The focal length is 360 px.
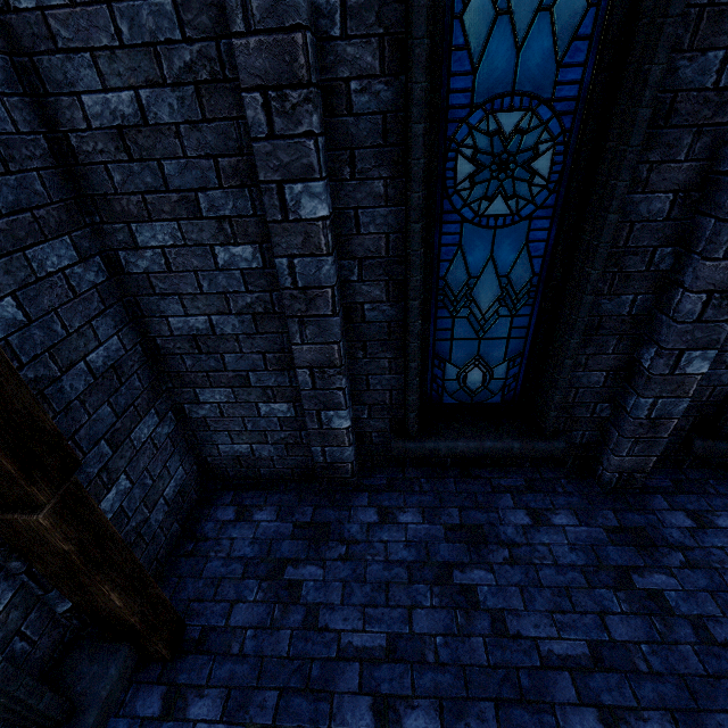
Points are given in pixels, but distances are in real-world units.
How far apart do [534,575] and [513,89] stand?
3.77 metres

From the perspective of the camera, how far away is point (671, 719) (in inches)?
93.4

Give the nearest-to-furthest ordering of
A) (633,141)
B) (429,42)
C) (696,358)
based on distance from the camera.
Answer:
(429,42)
(633,141)
(696,358)

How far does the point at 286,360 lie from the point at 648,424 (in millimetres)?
3344

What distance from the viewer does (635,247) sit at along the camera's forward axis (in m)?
2.73

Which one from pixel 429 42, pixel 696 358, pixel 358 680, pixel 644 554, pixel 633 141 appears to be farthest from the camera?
pixel 644 554

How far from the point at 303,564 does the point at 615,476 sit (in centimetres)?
323

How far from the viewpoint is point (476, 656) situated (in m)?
2.71

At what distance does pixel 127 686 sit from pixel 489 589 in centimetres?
287

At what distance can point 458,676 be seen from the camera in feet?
8.59

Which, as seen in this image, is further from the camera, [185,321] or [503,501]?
[503,501]

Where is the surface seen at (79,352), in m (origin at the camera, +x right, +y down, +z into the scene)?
(-1.95, -0.08, 2.50)

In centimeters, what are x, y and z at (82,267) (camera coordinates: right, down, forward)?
(-196, -67, 254)

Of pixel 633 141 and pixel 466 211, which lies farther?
pixel 466 211

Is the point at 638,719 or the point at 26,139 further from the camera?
the point at 638,719

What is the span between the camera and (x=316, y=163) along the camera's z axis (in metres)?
2.29

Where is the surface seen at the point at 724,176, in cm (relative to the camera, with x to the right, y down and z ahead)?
(231, -120, 234)

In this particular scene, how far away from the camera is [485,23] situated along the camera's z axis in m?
2.26

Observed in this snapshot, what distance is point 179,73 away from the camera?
83.8 inches

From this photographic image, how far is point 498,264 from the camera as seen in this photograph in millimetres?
3092

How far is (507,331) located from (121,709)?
421 cm

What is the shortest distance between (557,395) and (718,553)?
1.93m

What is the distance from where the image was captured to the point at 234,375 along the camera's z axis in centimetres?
335
